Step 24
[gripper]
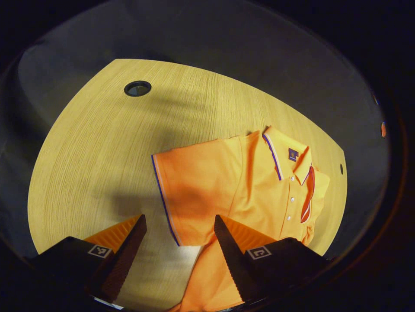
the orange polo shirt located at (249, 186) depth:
8.6 in
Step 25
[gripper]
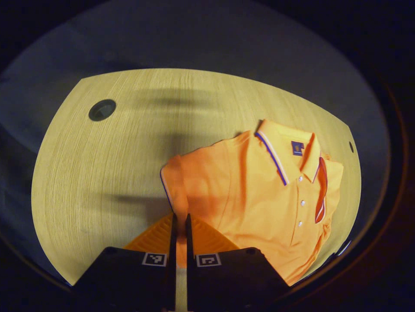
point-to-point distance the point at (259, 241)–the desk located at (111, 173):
9.4 in
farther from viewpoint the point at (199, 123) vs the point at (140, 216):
the point at (199, 123)
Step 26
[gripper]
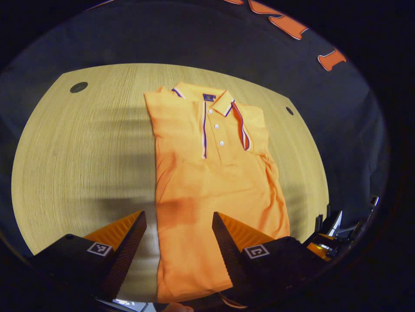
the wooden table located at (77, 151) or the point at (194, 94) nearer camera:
the wooden table located at (77, 151)
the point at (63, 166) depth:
5.8 in
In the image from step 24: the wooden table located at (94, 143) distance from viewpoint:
6.5 in
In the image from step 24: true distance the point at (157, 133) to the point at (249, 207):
7.9 in
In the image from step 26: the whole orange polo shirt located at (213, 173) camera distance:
10.1 in
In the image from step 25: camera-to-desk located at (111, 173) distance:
6.0 in
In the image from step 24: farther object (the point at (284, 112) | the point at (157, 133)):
the point at (284, 112)
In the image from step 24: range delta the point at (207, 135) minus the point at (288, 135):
-3.5 in
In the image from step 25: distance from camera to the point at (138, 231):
5.3 in
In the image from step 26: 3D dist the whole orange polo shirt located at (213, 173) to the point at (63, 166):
11.3 in
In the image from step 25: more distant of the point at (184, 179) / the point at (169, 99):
the point at (169, 99)
